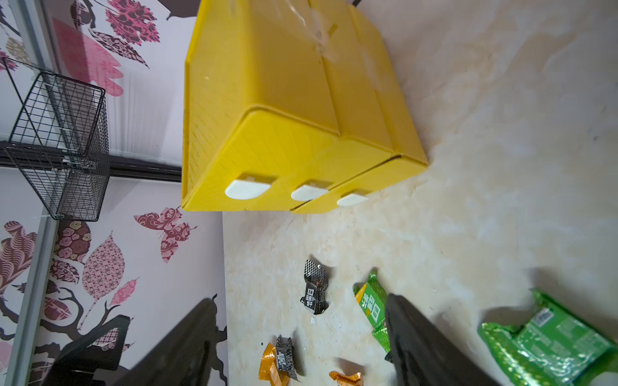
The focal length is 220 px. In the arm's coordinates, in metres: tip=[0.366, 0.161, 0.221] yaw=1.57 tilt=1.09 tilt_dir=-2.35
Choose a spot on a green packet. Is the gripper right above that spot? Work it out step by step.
Green packet: at (552, 351)
Spot straight below the gripper: (472, 269)
Offset right in the picture ≈ 0.047 m
Offset up in the picture ≈ -0.047 m
Picture right, in the arm's axes = (cos(yaw), sin(yaw)) = (cos(1.57), sin(1.57)) = (0.001, 1.000)
Picture up, in the arm's axes = (-sin(yaw), cos(yaw)) = (-1.000, 0.001)
Move = offset right × picture right + offset up × picture up = 0.047 × (0.001, 1.000) + (-0.047) × (-1.000, 0.001) = (0.047, 0.047) m
New position = tip + move = (0.366, 0.161) + (0.047, 0.047) = (0.413, 0.208) m
Distance to move = √(0.047² + 0.047²) = 0.066 m
Lined up (within 0.02 m)? 0.066 ≥ 0.02, so no
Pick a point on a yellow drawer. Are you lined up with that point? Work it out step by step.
Yellow drawer: at (400, 168)
Spot straight below the gripper: (472, 269)
Offset right in the picture ≈ -0.036 m
Offset up in the picture ≈ 0.096 m
Picture right, in the arm's axes = (cos(yaw), sin(yaw)) = (cos(1.57), sin(1.57)) = (0.001, 1.000)
Picture up, in the arm's axes = (-sin(yaw), cos(yaw)) = (-1.000, 0.001)
Move = offset right × picture right + offset up × picture up = -0.036 × (0.001, 1.000) + 0.096 × (-1.000, 0.001) = (-0.096, -0.036) m
New position = tip + move = (0.366, 0.161) + (-0.096, -0.036) = (0.270, 0.125) m
Distance to move = √((-0.096)² + (-0.036)²) = 0.103 m
Lined up (within 0.02 m)? 0.103 ≥ 0.02, so no
